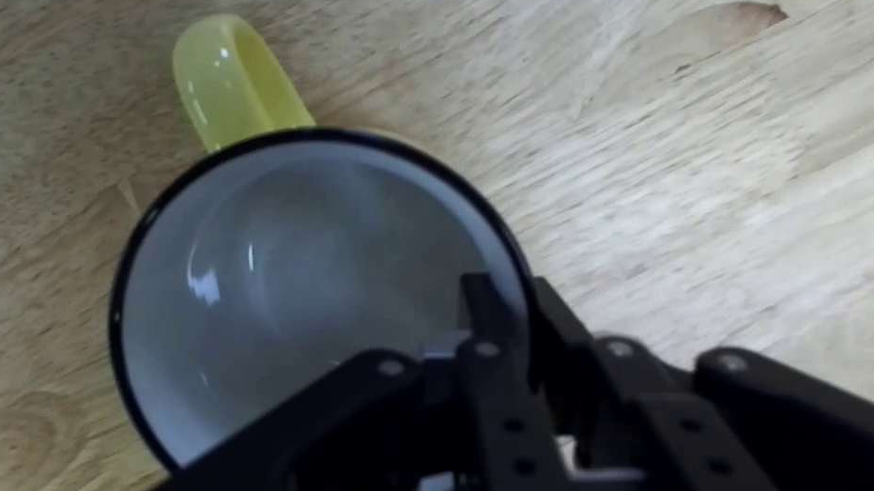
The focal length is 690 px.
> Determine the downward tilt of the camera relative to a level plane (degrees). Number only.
82
